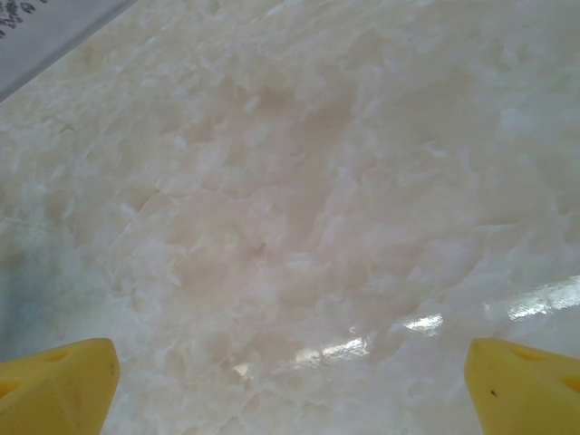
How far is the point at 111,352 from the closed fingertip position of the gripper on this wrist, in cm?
4.8

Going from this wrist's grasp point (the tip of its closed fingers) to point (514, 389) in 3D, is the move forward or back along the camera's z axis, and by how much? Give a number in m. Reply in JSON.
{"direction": "back", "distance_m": 0.019}

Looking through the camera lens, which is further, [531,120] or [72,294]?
[72,294]

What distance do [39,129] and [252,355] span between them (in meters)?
0.384

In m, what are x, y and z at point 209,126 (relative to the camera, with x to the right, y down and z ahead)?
(-0.073, -0.086, 0.324)

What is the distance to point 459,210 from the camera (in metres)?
0.228

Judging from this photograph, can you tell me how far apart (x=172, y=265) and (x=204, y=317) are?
5.6 centimetres

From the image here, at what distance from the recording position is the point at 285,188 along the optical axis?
11.02 inches

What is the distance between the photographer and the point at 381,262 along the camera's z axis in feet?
0.787

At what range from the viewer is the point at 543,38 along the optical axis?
0.231 metres

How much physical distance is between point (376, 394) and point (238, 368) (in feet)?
0.328

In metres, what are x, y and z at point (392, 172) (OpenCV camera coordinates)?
(0.072, -0.034, 0.250)

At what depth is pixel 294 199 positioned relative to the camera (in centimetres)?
27.5

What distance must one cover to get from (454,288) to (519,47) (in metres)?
0.167

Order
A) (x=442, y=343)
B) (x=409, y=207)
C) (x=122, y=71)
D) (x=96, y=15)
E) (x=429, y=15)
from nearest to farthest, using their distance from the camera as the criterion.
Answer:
(x=442, y=343) < (x=409, y=207) < (x=429, y=15) < (x=122, y=71) < (x=96, y=15)

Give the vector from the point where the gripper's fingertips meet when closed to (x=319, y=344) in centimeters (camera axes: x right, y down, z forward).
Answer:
(1.9, 4.9, 15.0)

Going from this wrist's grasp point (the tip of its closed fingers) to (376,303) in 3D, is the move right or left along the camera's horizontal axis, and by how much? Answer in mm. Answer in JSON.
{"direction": "right", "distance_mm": 56}

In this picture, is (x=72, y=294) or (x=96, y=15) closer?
(x=72, y=294)

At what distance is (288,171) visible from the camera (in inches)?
11.10

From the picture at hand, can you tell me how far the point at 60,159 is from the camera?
1.304 feet

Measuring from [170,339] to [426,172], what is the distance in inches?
9.24

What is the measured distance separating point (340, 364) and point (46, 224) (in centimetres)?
34.3

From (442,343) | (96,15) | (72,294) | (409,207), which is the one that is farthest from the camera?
(96,15)

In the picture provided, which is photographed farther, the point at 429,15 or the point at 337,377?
the point at 429,15

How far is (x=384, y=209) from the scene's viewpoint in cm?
24.7

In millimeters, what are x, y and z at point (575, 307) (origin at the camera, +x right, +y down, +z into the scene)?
(157, 48, 194)

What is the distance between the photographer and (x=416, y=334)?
0.222m
